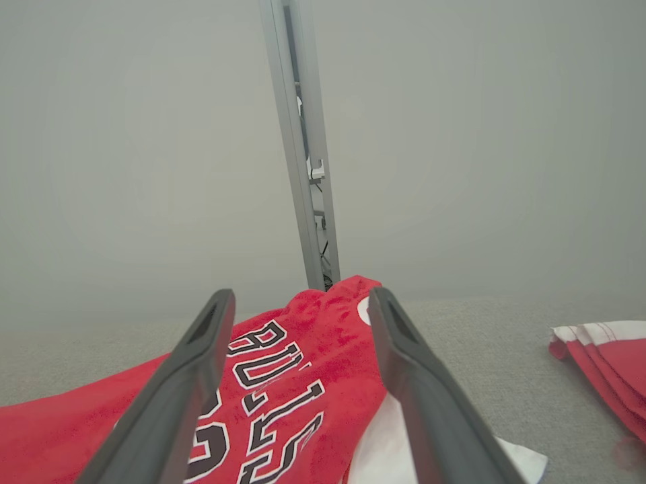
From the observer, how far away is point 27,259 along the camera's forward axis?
0.66 m

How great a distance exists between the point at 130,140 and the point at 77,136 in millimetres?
100

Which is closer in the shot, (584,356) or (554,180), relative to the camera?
(584,356)

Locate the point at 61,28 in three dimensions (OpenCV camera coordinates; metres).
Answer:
(-0.422, -0.347, 0.519)

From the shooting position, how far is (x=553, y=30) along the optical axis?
0.53 m

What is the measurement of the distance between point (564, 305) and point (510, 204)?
12.16 inches

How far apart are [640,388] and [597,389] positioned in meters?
0.03

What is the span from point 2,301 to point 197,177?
58.4 cm

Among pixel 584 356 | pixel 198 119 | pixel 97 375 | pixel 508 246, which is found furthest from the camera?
pixel 508 246

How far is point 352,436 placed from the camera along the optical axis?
18.8 centimetres

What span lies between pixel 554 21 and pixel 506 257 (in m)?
0.38

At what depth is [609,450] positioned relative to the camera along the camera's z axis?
7.84 inches

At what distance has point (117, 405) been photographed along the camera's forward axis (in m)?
0.26

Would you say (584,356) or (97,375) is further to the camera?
(97,375)

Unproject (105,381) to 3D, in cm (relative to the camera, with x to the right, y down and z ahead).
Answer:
(-20.2, 13.0, 28.6)

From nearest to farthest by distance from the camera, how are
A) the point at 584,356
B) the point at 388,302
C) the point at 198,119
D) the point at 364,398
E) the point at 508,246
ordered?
the point at 388,302 < the point at 364,398 < the point at 584,356 < the point at 198,119 < the point at 508,246

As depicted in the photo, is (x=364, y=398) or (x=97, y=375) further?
(x=97, y=375)

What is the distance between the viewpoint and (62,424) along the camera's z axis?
24.0 centimetres

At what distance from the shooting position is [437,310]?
382mm

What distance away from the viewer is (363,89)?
56.6 cm

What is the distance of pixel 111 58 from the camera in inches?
21.14

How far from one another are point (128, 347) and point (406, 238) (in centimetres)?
50.2

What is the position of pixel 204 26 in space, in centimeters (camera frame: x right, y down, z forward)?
(-18.4, -33.5, 52.6)
